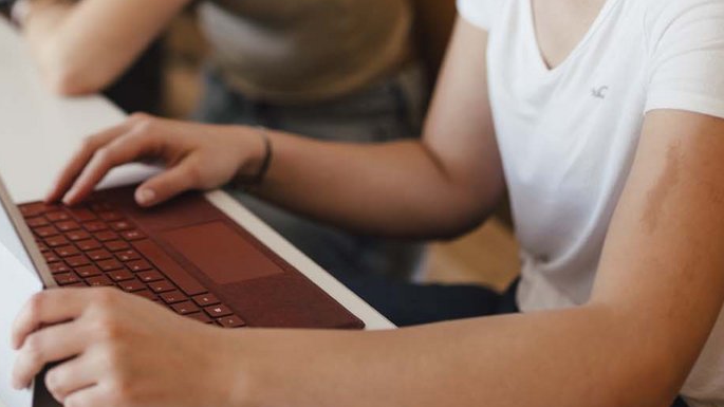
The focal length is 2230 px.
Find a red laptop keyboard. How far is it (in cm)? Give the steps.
Pixel: (118, 259)
Opposite edges: (21, 208), (245, 322)
Size in pixels = sqrt((245 - 21)^2 + (322 - 208)^2) = 251 px
True size: about 17.5 cm
Distance = focal length * true size / size in pixels = 2230 * 17.5 / 251 = 155.5 cm
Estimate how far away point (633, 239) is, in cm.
144.1
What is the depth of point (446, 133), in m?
1.764
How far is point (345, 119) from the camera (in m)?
2.087
